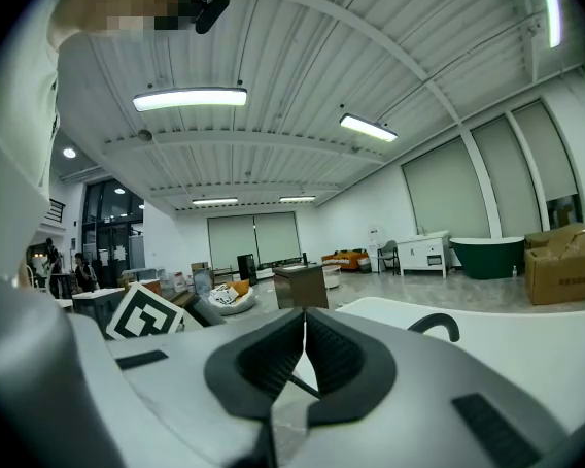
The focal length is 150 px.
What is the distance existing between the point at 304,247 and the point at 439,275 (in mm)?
4812

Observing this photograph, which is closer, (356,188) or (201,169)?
(201,169)

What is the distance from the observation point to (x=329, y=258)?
554.9 centimetres

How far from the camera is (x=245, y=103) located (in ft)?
5.29

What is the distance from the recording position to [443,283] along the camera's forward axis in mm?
1814

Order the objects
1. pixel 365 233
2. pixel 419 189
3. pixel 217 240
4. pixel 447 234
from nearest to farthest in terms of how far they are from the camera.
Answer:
1. pixel 447 234
2. pixel 419 189
3. pixel 365 233
4. pixel 217 240

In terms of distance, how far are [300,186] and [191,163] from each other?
288.1 cm

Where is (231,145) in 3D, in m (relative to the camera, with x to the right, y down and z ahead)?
(-1.079, -1.510, 2.388)

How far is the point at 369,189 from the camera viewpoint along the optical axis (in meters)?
4.07

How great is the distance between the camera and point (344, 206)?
5093 mm

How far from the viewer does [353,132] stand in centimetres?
240.7

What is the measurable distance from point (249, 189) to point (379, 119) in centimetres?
330.3

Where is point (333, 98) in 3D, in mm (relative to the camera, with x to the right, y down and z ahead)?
(525, -1845, 1650)

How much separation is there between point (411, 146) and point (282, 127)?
2742 millimetres

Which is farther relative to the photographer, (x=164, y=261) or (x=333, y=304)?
(x=164, y=261)

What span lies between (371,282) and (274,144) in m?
3.23

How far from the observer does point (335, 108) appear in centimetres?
184.2

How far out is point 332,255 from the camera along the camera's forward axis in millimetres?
5618

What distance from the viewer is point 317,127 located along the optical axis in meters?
2.23

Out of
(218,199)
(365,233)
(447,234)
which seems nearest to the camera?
(447,234)

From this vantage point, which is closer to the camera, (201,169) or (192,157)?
(192,157)

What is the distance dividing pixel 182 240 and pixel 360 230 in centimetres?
586.1

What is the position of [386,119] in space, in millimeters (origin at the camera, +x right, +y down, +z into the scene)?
(1603, -1994, 2020)
